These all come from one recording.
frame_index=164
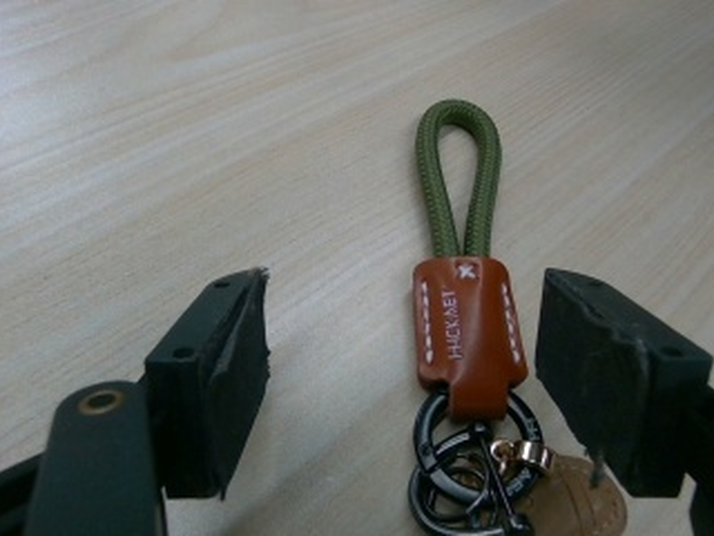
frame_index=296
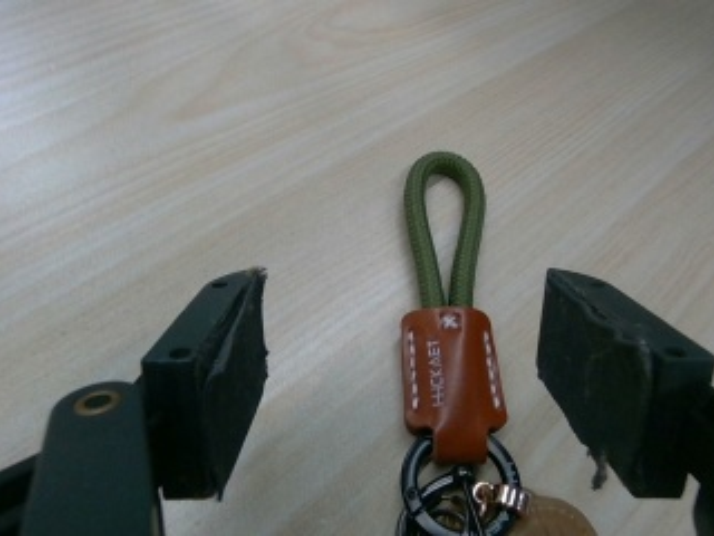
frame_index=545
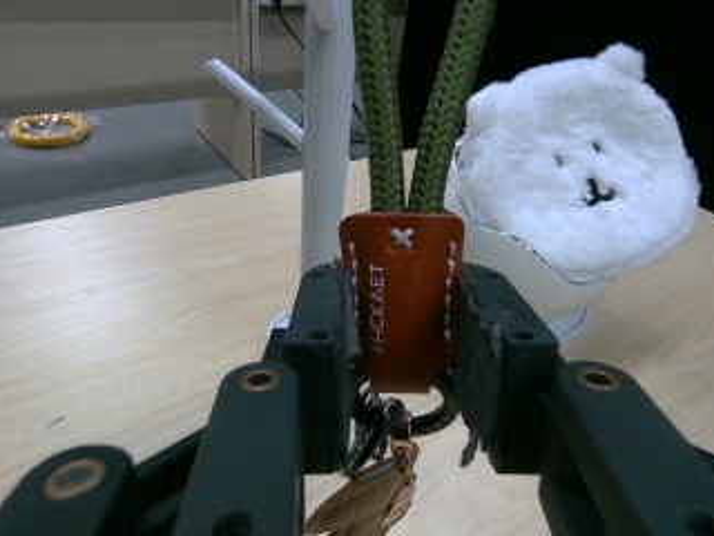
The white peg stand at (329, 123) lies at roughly 19.9 centimeters from the camera.
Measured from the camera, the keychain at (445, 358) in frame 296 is 12.3 centimeters away.
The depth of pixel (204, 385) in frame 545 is 27.2 centimeters.
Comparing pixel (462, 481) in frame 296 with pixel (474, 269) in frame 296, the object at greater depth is pixel (474, 269) in frame 296.
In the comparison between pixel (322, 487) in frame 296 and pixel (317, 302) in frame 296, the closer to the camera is pixel (322, 487) in frame 296.
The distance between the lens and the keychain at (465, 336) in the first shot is 11.0 centimeters.
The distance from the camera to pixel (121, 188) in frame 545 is 160.1 centimeters.
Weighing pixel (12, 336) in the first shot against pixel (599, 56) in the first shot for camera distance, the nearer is pixel (12, 336) in the first shot.
